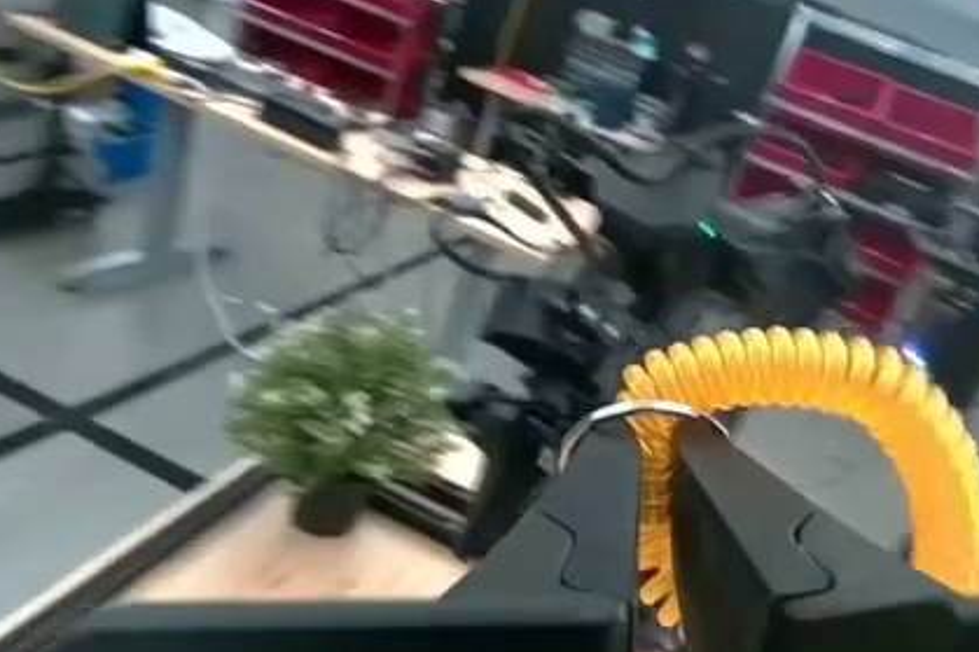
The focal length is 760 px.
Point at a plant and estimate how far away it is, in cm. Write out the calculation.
Location: (337, 414)
Edges: (331, 313), (350, 480)
Apparent size = √((350 − 331)² + (480 − 313)²) = 168 px
True size ≈ 14.5 cm
Distance = focal length × true size ÷ apparent size = 760 × 14.5 ÷ 168 = 65.6 cm
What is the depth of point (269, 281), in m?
3.020
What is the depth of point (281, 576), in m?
0.654
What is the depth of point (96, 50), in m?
2.231
